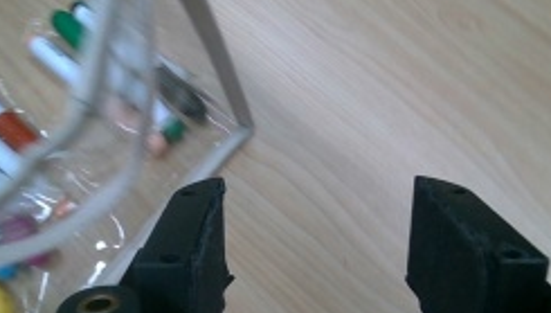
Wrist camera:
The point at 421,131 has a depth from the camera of 0.34 metres.
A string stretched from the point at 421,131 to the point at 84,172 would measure 0.23 metres.
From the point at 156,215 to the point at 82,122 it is 0.19 metres.
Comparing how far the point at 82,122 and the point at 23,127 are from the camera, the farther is the point at 23,127.
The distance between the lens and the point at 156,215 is 0.31 metres.
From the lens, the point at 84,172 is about 0.32 metres away.
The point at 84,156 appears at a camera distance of 0.33 metres.
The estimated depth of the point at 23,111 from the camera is 0.34 metres.
